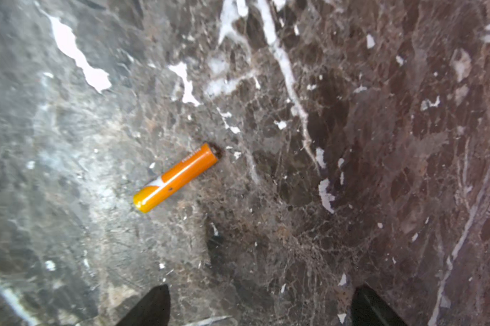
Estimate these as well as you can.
Depth-wise, along the approach, the orange battery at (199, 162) lies in front of the fingers by 4.0 centimetres.
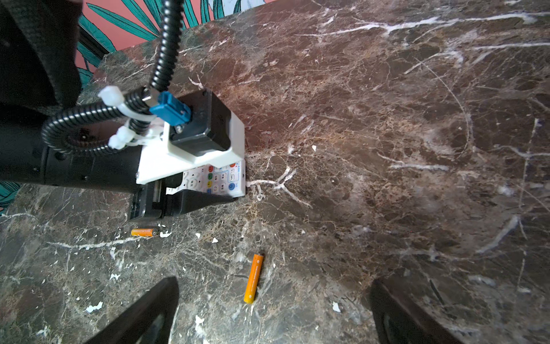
Depth-wise, along the approach, the orange battery at (258, 258) lies in front of the fingers by 8.6 centimetres.
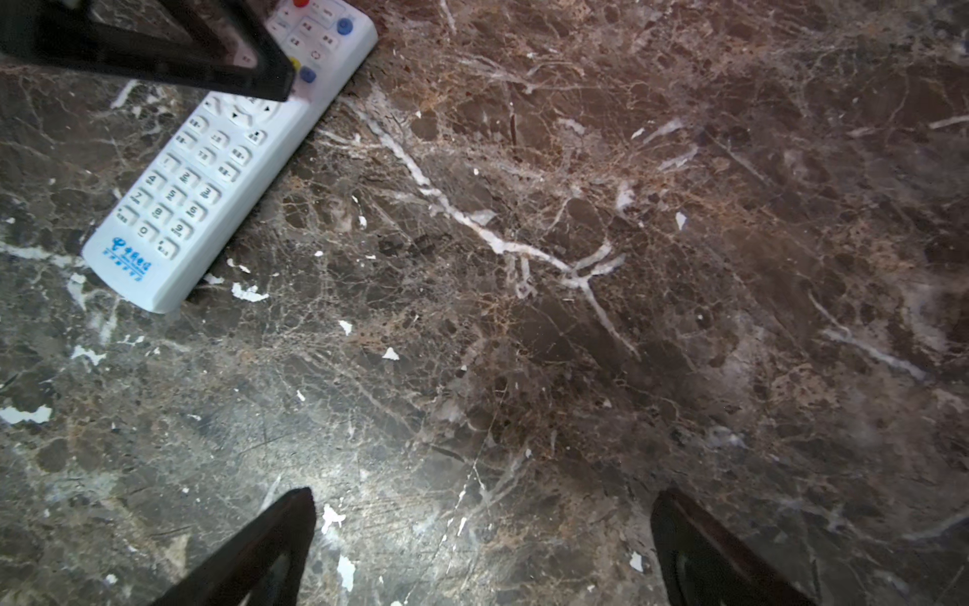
Depth-wise, along the approach, the remote control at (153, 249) lies in front of the fingers by 10.8 centimetres.
